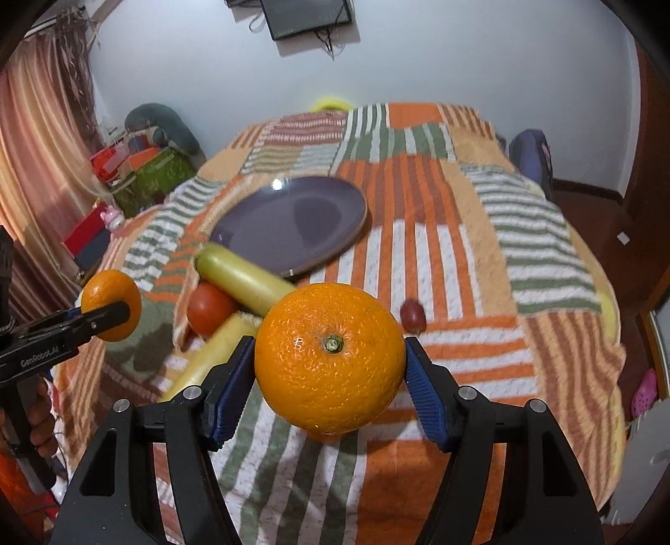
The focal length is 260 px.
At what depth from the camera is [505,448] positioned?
10.6cm

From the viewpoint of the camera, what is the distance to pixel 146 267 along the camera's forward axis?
0.319m

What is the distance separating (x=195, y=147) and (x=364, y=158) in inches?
57.45

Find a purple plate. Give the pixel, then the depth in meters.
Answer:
[289, 221], 0.308 meters

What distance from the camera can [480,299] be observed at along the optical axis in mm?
188

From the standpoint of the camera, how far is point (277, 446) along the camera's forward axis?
14.2 centimetres

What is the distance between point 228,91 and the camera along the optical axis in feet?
3.642

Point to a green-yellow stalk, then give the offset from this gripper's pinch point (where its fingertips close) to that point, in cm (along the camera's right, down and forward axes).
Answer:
(247,278), offset (-6.3, -3.6, 6.5)

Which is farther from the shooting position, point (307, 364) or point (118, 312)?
point (118, 312)

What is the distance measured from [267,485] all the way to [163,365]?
148 millimetres

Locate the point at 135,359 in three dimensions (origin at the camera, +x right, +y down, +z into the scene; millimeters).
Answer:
(-199, 85, 204)

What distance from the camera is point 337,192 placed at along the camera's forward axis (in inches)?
12.18

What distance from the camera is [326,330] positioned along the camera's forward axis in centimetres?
10.2

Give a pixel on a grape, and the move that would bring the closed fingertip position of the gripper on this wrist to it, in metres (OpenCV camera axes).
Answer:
(413,315), offset (0.063, -0.009, 0.056)

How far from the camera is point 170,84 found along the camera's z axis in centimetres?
105.1

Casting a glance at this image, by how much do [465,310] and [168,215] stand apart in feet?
1.489

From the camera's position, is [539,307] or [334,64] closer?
[539,307]

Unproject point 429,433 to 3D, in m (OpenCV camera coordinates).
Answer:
(0.034, 0.052, 0.070)

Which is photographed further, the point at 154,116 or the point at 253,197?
the point at 154,116

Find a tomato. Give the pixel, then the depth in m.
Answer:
(209, 308), 0.197 m

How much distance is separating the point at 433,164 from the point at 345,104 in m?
1.044

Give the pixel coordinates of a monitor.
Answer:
(310, 16)
